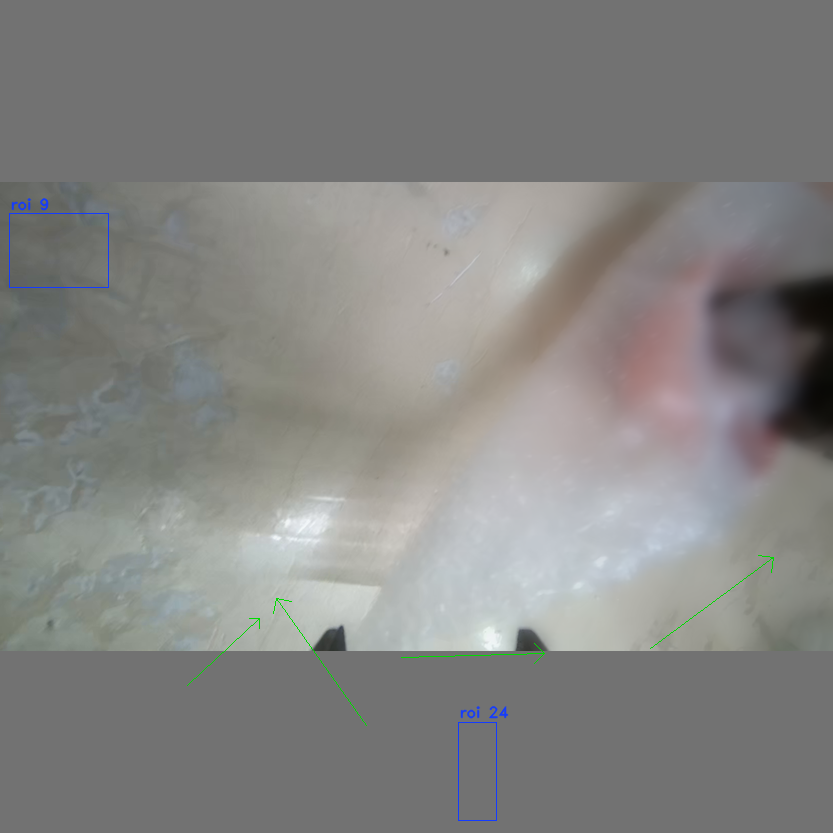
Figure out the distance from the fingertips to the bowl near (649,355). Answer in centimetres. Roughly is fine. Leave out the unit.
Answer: 14
